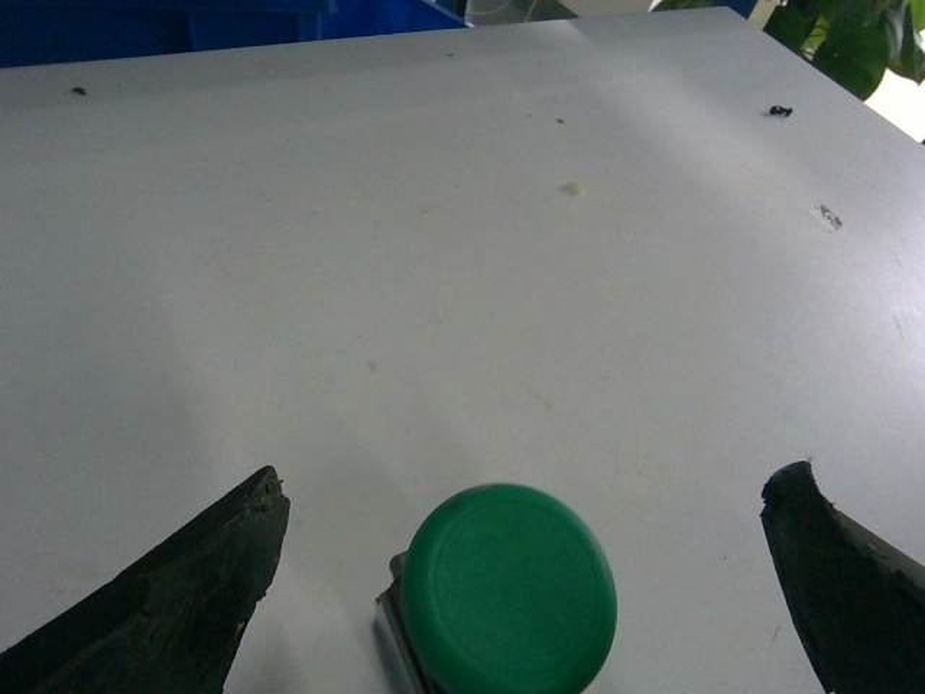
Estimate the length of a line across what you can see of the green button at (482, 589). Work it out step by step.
True size ≈ 3.5 cm
Endpoints: (402, 589), (614, 589)
Apparent size = 614 − 402 = 212 px
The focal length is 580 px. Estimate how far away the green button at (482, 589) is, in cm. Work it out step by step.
Distance from the camera = focal length × true size ÷ apparent size = 580 × 3.5 ÷ 212 = 9.6 cm
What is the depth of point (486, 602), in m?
0.091
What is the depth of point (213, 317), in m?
0.204
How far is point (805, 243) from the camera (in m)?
0.310
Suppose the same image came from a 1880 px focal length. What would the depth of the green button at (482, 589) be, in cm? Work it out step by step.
Distance from the camera = focal length × true size ÷ apparent size = 1880 × 3.5 ÷ 212 = 31.0 cm
